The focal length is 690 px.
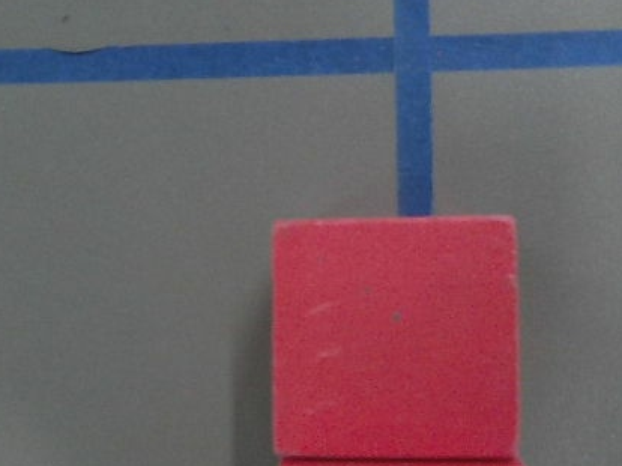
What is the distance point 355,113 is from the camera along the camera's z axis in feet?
0.635

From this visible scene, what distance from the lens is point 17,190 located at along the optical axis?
203mm

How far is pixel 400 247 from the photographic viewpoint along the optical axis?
0.144 meters

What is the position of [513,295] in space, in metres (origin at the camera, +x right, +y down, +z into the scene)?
(0.042, 0.013, 0.142)

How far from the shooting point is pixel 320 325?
145 mm

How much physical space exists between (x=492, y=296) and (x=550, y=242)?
5.5 cm

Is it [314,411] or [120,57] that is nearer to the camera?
[314,411]

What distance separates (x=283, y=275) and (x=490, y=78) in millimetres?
88

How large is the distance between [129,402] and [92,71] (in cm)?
9.5

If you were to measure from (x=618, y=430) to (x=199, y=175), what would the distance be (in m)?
0.135

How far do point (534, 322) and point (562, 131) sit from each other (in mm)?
53

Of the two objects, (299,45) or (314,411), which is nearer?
(314,411)

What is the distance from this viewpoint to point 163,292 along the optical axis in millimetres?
198

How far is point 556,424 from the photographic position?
0.612 ft

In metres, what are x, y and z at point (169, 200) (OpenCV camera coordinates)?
(-0.040, -0.009, 0.198)

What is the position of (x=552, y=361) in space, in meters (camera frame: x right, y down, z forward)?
(0.066, 0.035, 0.187)

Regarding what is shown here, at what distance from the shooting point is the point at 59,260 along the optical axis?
201mm

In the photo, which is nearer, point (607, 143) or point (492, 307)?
point (492, 307)

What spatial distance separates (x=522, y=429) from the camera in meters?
0.187

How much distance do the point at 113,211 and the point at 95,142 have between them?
0.020 metres

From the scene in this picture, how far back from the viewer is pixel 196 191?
19.8 cm
